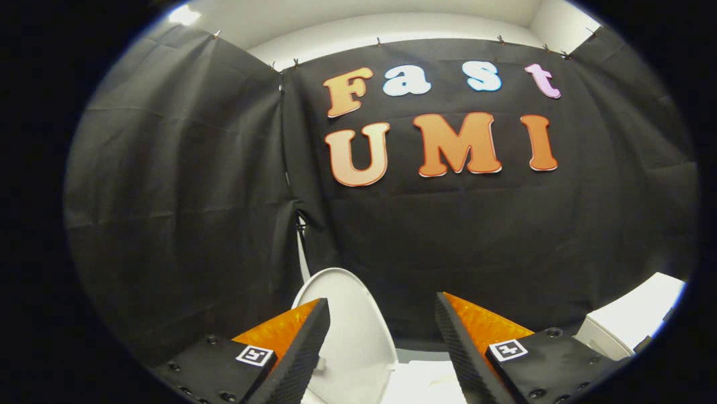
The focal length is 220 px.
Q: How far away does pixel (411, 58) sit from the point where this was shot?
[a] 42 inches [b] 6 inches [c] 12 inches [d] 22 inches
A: a
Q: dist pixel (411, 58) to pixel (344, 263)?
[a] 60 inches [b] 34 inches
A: a
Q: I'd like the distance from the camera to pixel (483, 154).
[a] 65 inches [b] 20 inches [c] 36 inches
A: c
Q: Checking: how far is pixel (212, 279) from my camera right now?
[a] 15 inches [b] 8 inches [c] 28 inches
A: c
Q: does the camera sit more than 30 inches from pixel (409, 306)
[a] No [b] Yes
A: b
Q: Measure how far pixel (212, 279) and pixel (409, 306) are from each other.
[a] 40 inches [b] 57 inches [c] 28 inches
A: a
